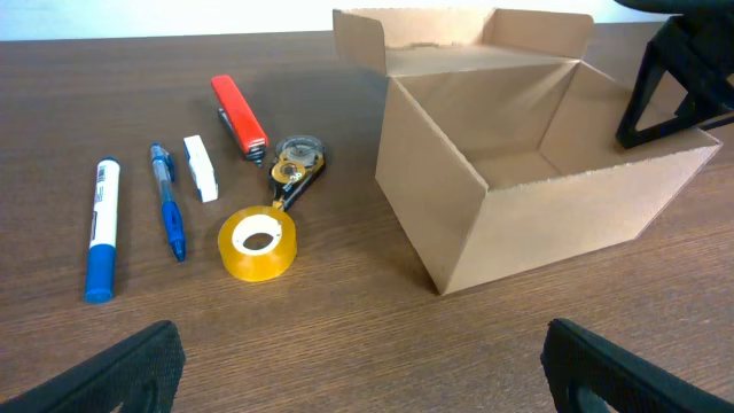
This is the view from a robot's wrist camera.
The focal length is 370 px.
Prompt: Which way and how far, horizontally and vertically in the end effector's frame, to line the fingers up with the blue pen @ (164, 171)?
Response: Left: 17.1 centimetres, down: 3.8 centimetres.

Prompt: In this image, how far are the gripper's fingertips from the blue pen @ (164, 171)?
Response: 28.3 centimetres.

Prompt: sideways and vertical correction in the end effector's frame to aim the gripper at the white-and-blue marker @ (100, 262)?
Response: Left: 17.5 centimetres, down: 6.7 centimetres.

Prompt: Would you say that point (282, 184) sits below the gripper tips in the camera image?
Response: No.

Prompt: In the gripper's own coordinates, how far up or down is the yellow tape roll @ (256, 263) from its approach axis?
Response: Down: 7.1 centimetres.

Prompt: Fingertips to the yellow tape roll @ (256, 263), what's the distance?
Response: 17.1 centimetres.

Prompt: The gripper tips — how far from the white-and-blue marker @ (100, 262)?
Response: 22.8 centimetres.

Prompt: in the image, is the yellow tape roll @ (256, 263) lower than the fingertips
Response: No.

